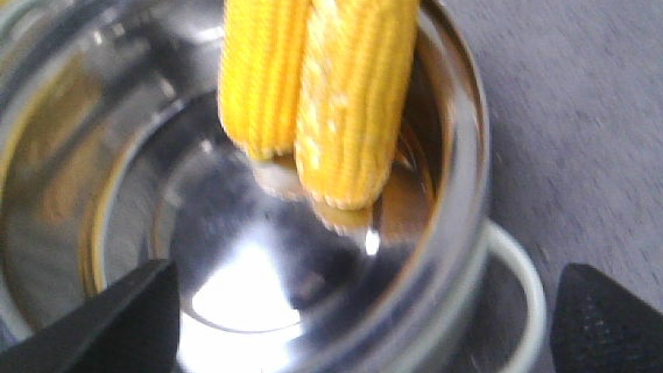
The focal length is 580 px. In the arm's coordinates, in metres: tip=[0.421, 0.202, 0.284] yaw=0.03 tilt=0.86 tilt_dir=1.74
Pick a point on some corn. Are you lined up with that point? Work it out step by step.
Corn: at (268, 0)
Going straight down, the gripper lands at: (405, 366)
Offset right in the picture ≈ -0.057 m
Offset up in the picture ≈ 0.155 m
Picture right, in the arm's axes = (cos(yaw), sin(yaw)) = (cos(0.03), sin(0.03)) = (1.000, 0.030)
Picture up, in the arm's axes = (-sin(yaw), cos(yaw)) = (-0.030, 1.000)
Move = offset right × picture right + offset up × picture up = -0.057 × (1.000, 0.030) + 0.155 × (-0.030, 1.000) = (-0.062, 0.153) m
Goal = tip + move = (0.421, 0.202) + (-0.062, 0.153) = (0.359, 0.355) m
Distance to move = √((-0.062)² + 0.153²) = 0.165 m
Lined up (within 0.02 m)? 0.165 ≥ 0.02, so no
